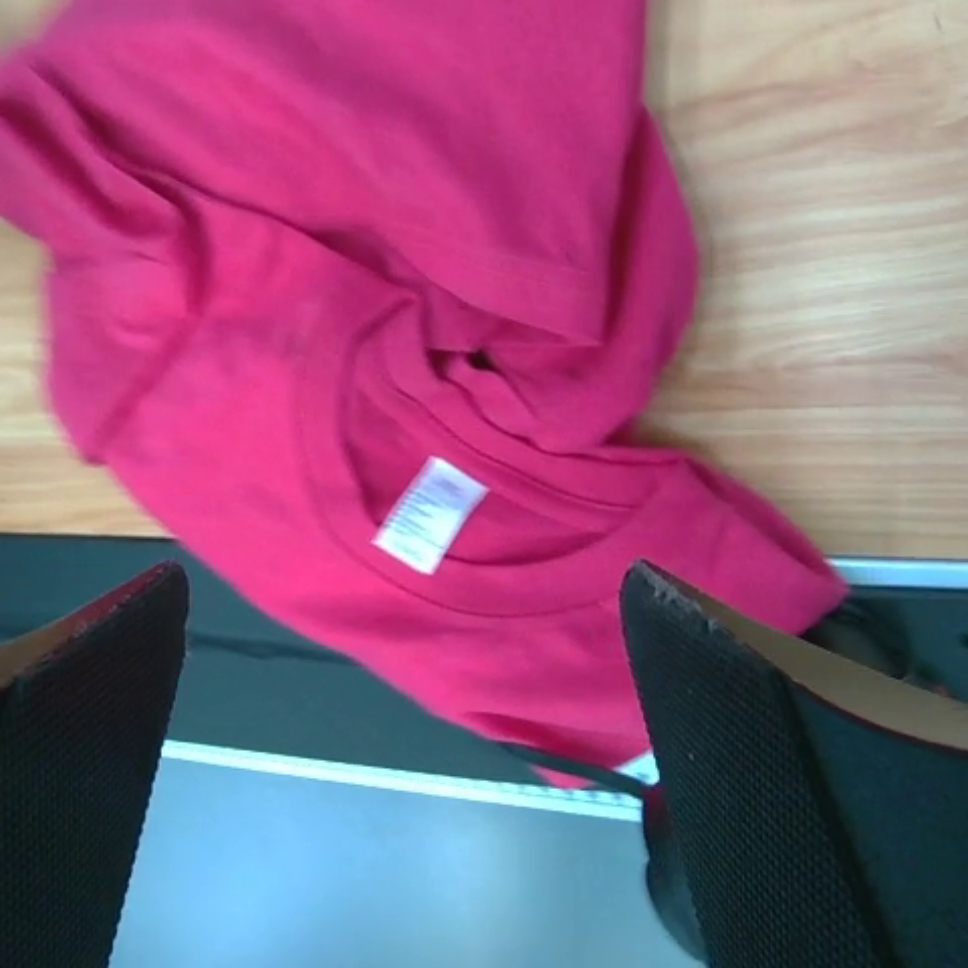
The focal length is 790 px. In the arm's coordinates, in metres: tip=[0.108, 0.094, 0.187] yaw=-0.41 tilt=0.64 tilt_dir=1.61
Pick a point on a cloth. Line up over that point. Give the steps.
Cloth: at (372, 281)
Spot straight below the gripper: (532, 422)
Offset right in the picture ~ -0.063 m
Offset up in the picture ~ 0.048 m
Picture right, in the arm's axes = (cos(yaw), sin(yaw)) = (cos(-0.41), sin(-0.41)) = (0.917, -0.399)
Picture up, in the arm's axes = (-sin(yaw), cos(yaw)) = (0.399, 0.917)
Move = offset right * picture right + offset up * picture up = -0.063 * (0.917, -0.399) + 0.048 * (0.399, 0.917) = (-0.039, 0.069) m
Goal = tip + move = (0.108, 0.094) + (-0.039, 0.069) = (0.069, 0.163) m
Distance to move = sqrt((-0.039)**2 + 0.069**2) = 0.079 m
Already lined up (within 0.02 m)? 0.079 >= 0.02, so no
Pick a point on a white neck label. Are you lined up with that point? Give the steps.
White neck label: at (422, 525)
Spot straight below the gripper: (532, 422)
Offset right in the picture ~ -0.042 m
Offset up in the picture ~ -0.044 m
Picture right, in the arm's axes = (cos(yaw), sin(yaw)) = (cos(-0.41), sin(-0.41)) = (0.917, -0.399)
Picture up, in the arm's axes = (-sin(yaw), cos(yaw)) = (0.399, 0.917)
Move = offset right * picture right + offset up * picture up = -0.042 * (0.917, -0.399) + (-0.044) * (0.399, 0.917) = (-0.056, -0.024) m
Goal = tip + move = (0.108, 0.094) + (-0.056, -0.024) = (0.052, 0.070) m
Distance to move = sqrt((-0.056)**2 + (-0.024)**2) = 0.061 m
Lined up (within 0.02 m)? 0.061 >= 0.02, so no
